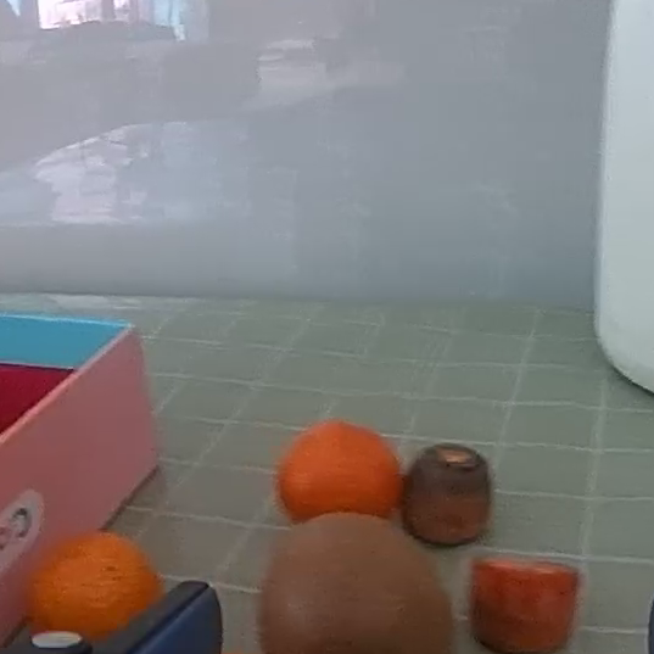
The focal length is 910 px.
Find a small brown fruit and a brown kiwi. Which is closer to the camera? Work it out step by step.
Small brown fruit: at (450, 492), depth ≈ 27.6 cm
Brown kiwi: at (356, 618), depth ≈ 19.7 cm
Depths: 19.7 < 27.6
Closer to the camera: brown kiwi
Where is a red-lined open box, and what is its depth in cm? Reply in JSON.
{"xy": [70, 447], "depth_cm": 26.8}
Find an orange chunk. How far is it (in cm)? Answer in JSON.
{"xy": [523, 605], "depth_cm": 23.0}
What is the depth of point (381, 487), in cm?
27.2
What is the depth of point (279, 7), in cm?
45.5
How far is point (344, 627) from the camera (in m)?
0.195
